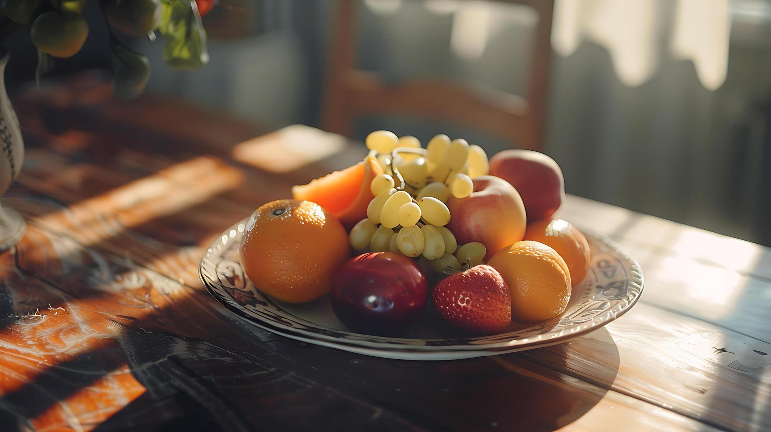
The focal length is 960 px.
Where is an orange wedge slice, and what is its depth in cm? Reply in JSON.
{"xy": [343, 191], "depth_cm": 75.0}
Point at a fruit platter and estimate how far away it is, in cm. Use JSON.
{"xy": [422, 257], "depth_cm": 68.9}
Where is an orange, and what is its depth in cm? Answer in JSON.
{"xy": [293, 250], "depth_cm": 66.2}
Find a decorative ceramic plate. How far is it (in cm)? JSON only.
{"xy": [428, 333], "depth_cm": 65.8}
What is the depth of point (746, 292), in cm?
75.6
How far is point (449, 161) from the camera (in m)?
0.740
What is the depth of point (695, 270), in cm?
79.0
